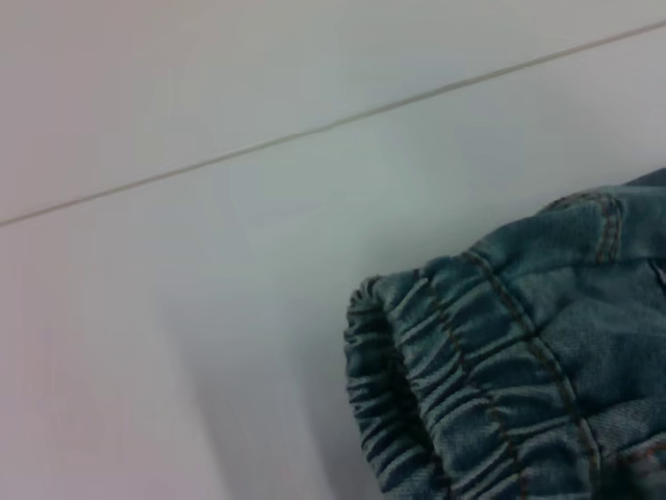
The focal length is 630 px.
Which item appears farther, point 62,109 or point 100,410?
point 62,109

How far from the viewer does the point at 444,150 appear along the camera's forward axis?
0.311 meters

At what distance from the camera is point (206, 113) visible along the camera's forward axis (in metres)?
0.330

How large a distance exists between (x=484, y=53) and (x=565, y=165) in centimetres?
8.3

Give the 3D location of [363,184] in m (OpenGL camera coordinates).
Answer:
(0.018, 0.032, -0.301)

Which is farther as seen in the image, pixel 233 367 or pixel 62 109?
pixel 62 109

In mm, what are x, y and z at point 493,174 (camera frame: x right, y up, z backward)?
(80, 37, -302)

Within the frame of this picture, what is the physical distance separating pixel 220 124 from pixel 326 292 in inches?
4.41

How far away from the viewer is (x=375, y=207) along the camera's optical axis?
29.4 cm

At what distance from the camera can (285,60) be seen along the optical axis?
348 millimetres

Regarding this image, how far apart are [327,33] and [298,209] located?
12.3 centimetres

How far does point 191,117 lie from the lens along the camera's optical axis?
0.329 m

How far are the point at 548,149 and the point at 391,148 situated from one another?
76 mm

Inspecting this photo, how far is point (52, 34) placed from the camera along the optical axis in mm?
367

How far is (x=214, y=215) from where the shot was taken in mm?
295

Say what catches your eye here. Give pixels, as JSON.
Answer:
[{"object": "gathered waist", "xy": [436, 416]}]

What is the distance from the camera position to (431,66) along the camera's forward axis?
0.342m
